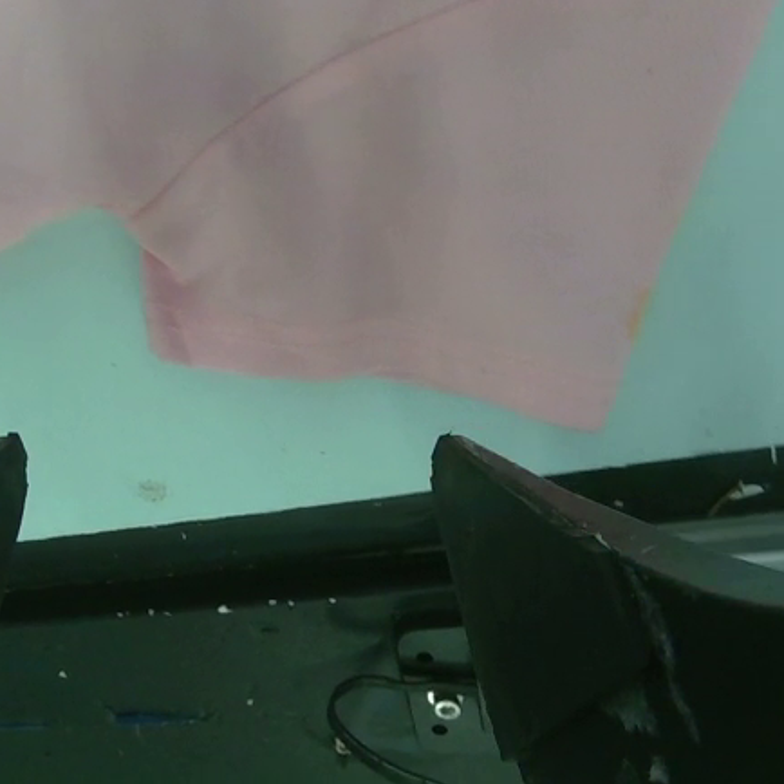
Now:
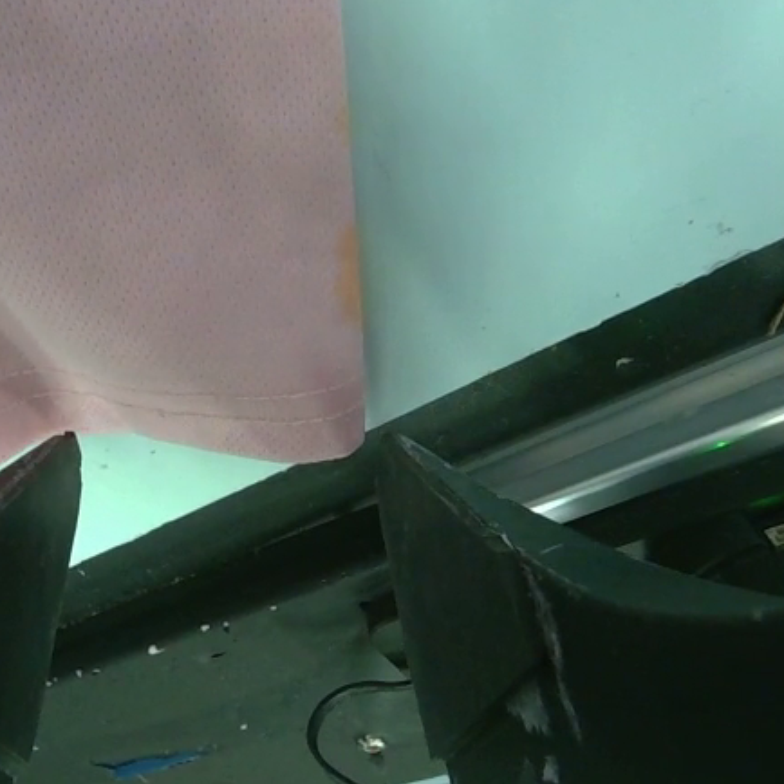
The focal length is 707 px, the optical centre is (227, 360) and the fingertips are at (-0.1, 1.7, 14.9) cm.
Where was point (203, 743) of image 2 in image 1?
[207, 709]
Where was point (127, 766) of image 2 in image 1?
[129, 716]
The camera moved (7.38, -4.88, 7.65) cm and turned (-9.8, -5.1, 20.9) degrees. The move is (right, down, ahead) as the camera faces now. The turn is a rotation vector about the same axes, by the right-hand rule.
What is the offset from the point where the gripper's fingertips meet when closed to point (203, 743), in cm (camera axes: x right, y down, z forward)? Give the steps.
Same point in image 1: (207, 709)
Lens distortion: small
Corrected for the turn = (207, 709) rotated by (9.8, 5.1, -20.9) degrees = (366, 548)
Shift in y = 548 - 743 = -195 px
Pixels from centre = 548 - 360 = 188 px
Depth = (focal length · move down - pixels from centre · move ahead) / shift = (707 · (-4.88) - 188 · 7.65) / (-195) = (-3450.16 - 1438.2) / (-195) = -4888.36 / (-195) = 25.1 cm
Right of the camera ≈ -0.9 cm
Down from the camera ≈ 13.8 cm
From the fingertips = (right, down, depth) - fingertips = (-0.9, 13.8, 25.1) - (-0.1, 1.7, 14.9) = (-0.8, 12.1, 10.2) cm
If I closed now, would that point be between the fingertips? no
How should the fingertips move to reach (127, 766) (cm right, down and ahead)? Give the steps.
Same point in image 1: (129, 716)
Lens distortion: small
Corrected for the turn = (129, 716) rotated by (9.8, 5.1, -20.9) degrees = (299, 577)
Shift in y = 577 - 766 = -189 px
Pixels from centre = 577 - 360 = 217 px
Depth = (focal length · move down - pixels from centre · move ahead) / shift = (707 · (-4.88) - 217 · 7.65) / (-189) = (-3450.16 - 1660.05) / (-189) = -5110.21 / (-189) = 27.0 cm
Right of the camera ≈ -3.9 cm
Down from the camera ≈ 15.8 cm
From the fingertips = (right, down, depth) - fingertips = (-3.9, 15.8, 27.0) - (-0.1, 1.7, 14.9) = (-3.8, 14.1, 12.1) cm
If I closed now, would that point be between the fingertips? no
